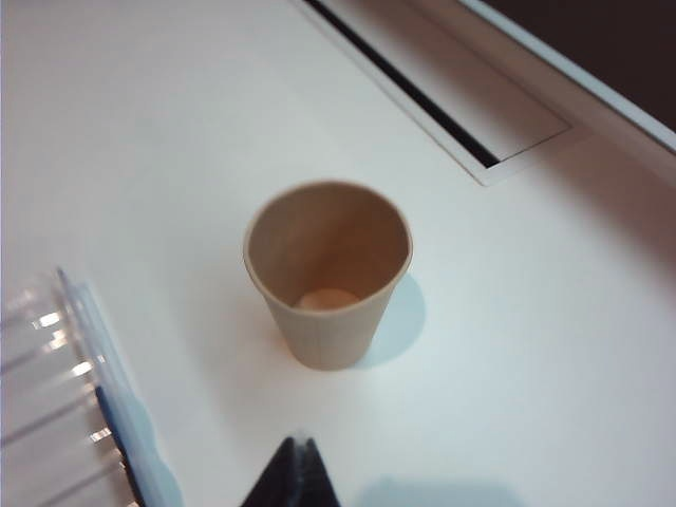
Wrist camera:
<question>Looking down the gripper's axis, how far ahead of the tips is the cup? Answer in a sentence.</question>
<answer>Along the gripper's pointing direction, the cup lies ahead of the fingertips by 0.166 m.</answer>
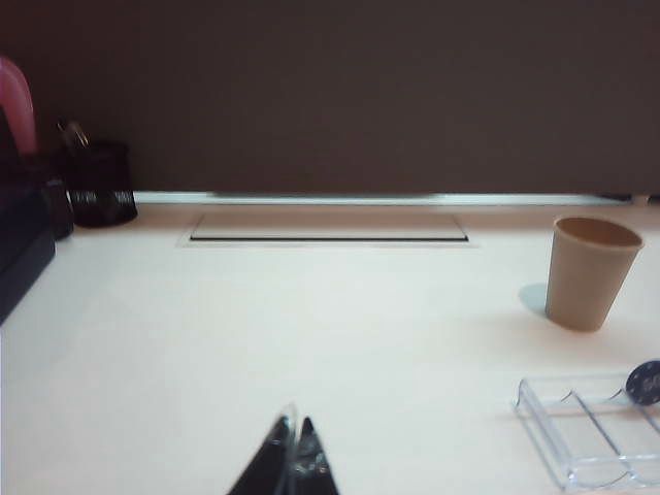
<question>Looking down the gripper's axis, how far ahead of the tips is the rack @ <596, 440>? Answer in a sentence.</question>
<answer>Along the gripper's pointing direction, the rack lies ahead of the fingertips by 0.156 m.</answer>
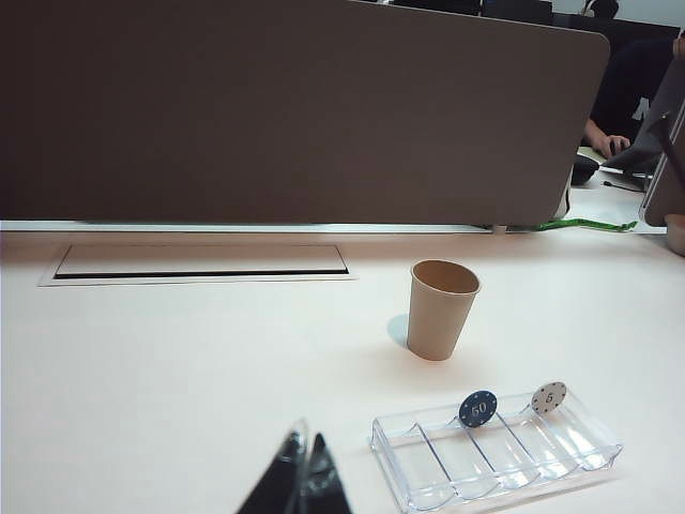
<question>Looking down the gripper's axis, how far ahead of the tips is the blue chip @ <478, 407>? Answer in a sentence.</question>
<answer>Along the gripper's pointing direction, the blue chip @ <478, 407> lies ahead of the fingertips by 0.253 m.</answer>
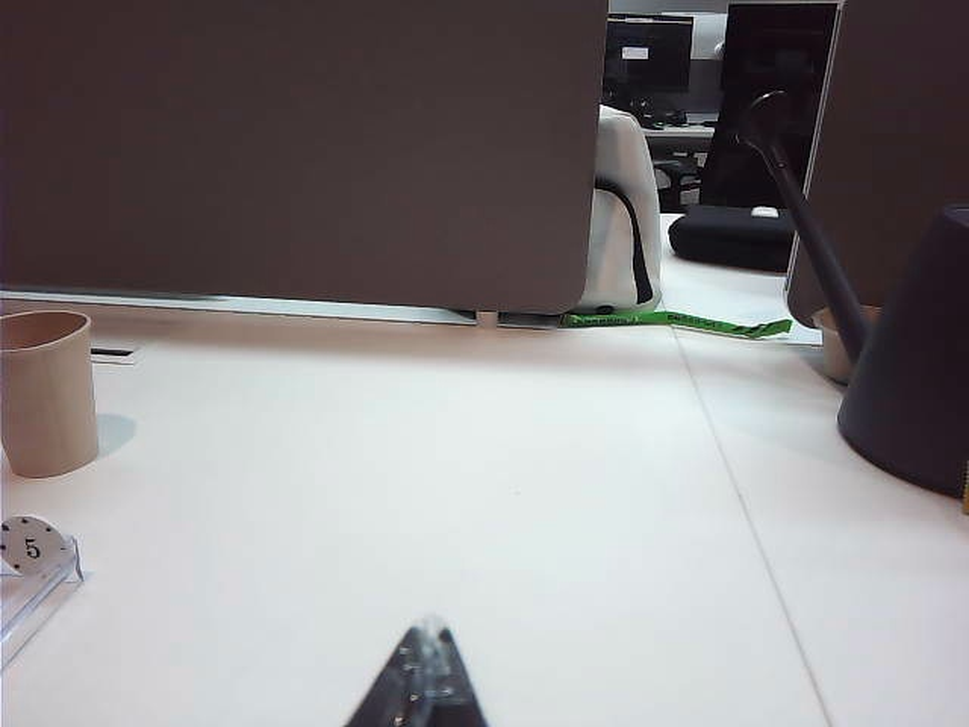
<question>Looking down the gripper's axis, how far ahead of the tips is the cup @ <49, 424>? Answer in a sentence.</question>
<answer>Along the gripper's pointing direction, the cup @ <49, 424> lies ahead of the fingertips by 0.282 m.</answer>
